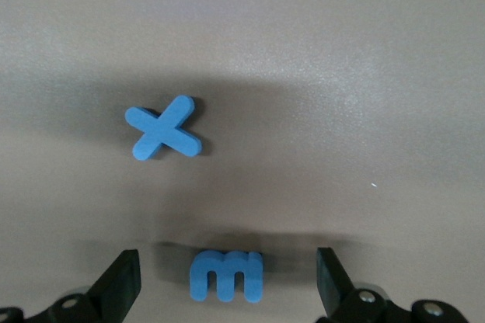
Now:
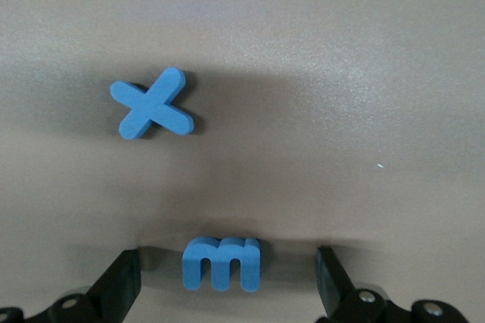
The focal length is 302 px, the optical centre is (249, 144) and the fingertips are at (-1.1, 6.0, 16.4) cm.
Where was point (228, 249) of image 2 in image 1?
[233, 263]
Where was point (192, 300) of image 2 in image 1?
[197, 306]
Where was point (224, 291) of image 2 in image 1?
[228, 302]
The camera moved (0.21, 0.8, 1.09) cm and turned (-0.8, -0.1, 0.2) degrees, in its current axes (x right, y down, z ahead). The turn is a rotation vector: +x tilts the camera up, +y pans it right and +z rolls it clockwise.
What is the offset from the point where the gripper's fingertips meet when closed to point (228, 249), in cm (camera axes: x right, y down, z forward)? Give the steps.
Match in image 1: (233, 263)
Lens distortion: small
Corrected for the turn = (233, 263) rotated by (0.8, 0.1, -0.2) degrees = (234, 258)
Parallax in y = 258 - 249 = 9 px, too small to triangulate
Estimated depth ≈ 13.7 cm
Right of the camera = (x - centre x) * depth / focal length = (228 - 249) * 13.7 / 302 = -1.0 cm
Down from the camera = (y - centre y) * depth / focal length = (249 - 144) * 13.7 / 302 = 4.8 cm
From the fingertips = (right, down, depth) - fingertips = (-1.0, 4.8, 13.7) - (-1.1, 6.0, 16.4) = (0.1, -1.2, -2.7) cm
Between the fingers? maybe
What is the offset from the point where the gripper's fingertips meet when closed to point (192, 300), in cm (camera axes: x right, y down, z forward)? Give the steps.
Match in image 1: (197, 306)
Lens distortion: small
Corrected for the turn = (197, 306) rotated by (0.8, 0.1, -0.2) degrees = (198, 301)
Parallax in x = 198 - 192 = 6 px, too small to triangulate
Estimated depth ≈ 15.0 cm
Right of the camera = (x - centre x) * depth / focal length = (192 - 249) * 15.0 / 302 = -2.8 cm
Down from the camera = (y - centre y) * depth / focal length = (300 - 144) * 15.0 / 302 = 7.7 cm
From the fingertips = (right, down, depth) - fingertips = (-2.8, 7.7, 15.0) - (-1.1, 6.0, 16.4) = (-1.7, 1.7, -1.4) cm
Between the fingers? maybe
